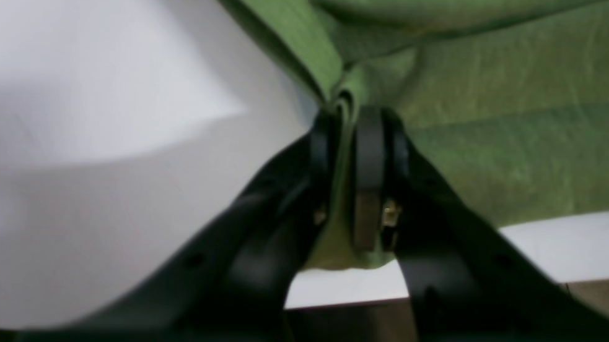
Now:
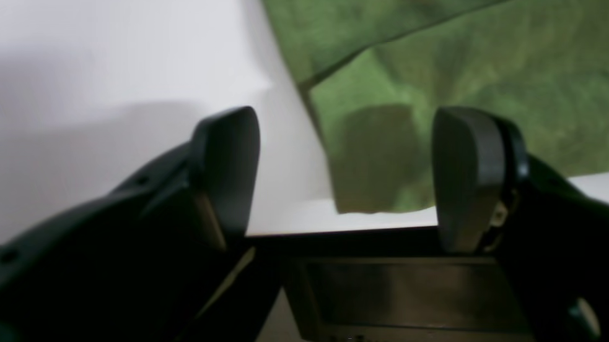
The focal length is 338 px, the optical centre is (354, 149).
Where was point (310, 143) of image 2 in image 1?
hidden
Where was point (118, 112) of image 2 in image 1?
[67, 181]
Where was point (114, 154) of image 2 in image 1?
[63, 227]
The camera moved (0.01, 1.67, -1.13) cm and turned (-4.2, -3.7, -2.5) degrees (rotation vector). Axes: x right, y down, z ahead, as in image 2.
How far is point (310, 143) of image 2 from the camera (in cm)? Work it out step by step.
In image 1: hidden, so can't triangulate
Depth ~ 15.1 cm
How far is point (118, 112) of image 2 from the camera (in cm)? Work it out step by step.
In image 1: (67, 181)
Lens distortion: small
With the camera's turn undone = (67, 181) rotated by (4.2, 3.7, 2.5) degrees = (103, 144)
Disparity in y = 144 - 112 = 32 px
Pixels from centre = 144 - 149 = -5 px
Depth = (focal length * move down - pixels from centre * move ahead) / disparity = (338 * 1.67 - (-5) * (-1.13)) / 32 = (564.46 - 5.65) / 32 = 558.81 / 32 = 17.5 cm
